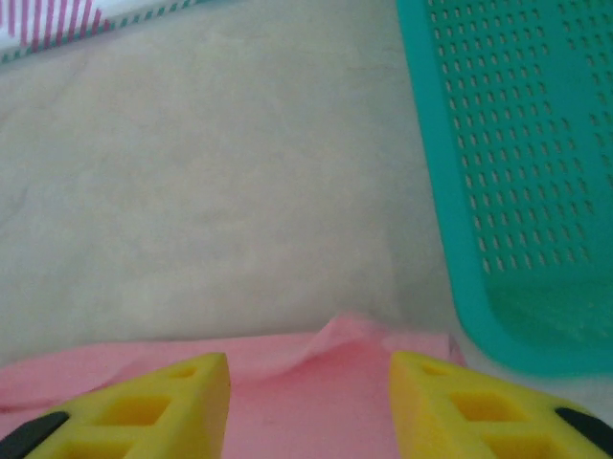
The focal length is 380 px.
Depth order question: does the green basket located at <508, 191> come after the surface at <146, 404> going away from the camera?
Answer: Yes
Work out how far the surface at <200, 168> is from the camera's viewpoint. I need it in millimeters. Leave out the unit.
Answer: 299
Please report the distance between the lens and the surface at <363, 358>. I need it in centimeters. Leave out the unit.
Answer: 25.5
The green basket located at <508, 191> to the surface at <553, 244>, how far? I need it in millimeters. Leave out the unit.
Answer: 46
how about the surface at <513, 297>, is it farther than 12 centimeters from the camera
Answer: Yes
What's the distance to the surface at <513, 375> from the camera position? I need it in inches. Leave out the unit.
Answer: 9.5
